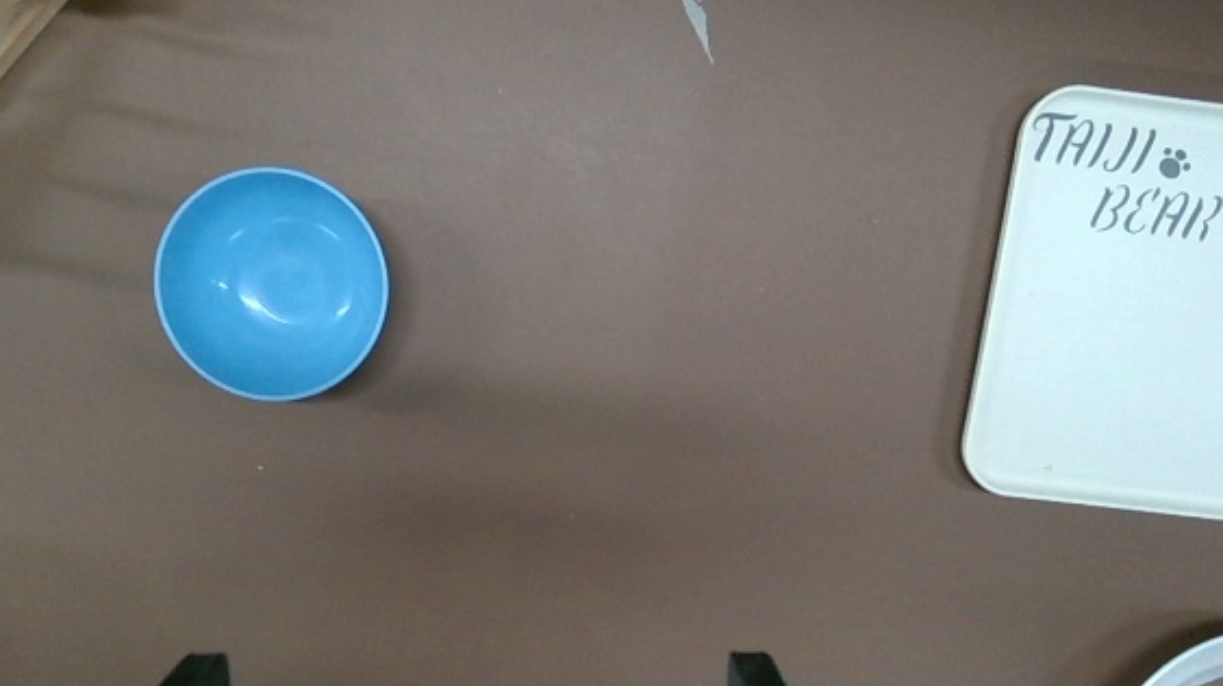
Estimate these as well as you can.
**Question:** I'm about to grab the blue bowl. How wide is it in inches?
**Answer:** 5.4 in

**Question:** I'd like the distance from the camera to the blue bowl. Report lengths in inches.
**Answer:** 20.6 in.

